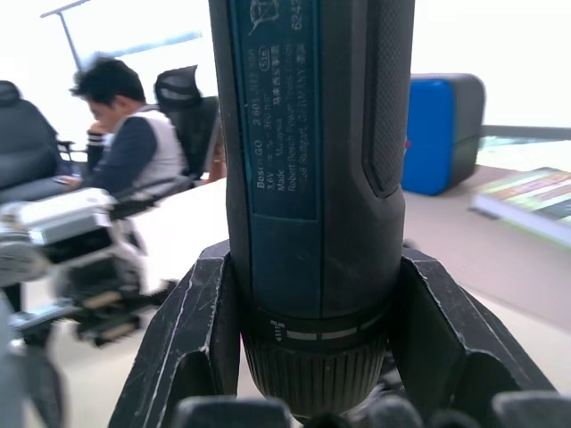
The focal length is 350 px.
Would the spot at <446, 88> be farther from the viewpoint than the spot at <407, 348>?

Yes

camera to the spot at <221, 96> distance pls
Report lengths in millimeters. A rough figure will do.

62 millimeters or so.

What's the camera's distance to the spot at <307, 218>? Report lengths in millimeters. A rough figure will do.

About 61 millimeters from the camera.

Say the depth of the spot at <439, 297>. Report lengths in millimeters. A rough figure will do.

64 millimeters, roughly.

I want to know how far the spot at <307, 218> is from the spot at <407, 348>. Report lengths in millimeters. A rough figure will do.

approx 39 millimeters

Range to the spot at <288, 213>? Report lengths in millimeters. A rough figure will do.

I'd estimate 62 millimeters.

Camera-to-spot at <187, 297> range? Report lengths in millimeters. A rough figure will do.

Roughly 65 millimeters from the viewpoint.

